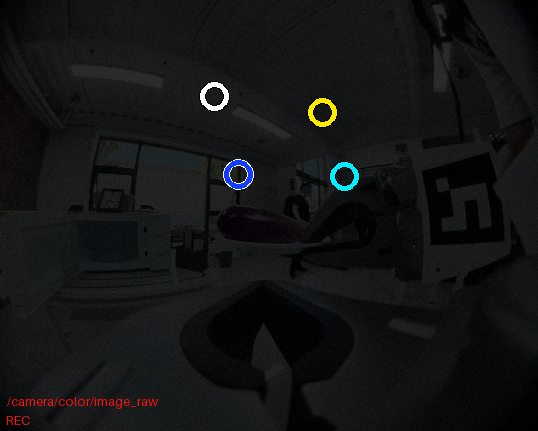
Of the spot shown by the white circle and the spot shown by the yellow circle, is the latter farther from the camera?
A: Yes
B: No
A
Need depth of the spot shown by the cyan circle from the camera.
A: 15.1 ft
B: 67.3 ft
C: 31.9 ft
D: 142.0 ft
A
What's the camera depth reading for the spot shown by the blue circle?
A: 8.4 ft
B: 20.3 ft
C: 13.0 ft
C
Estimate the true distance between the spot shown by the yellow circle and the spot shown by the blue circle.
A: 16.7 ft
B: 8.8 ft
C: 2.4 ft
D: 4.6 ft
B
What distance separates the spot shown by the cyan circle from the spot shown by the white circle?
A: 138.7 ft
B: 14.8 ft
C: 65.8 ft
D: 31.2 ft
B
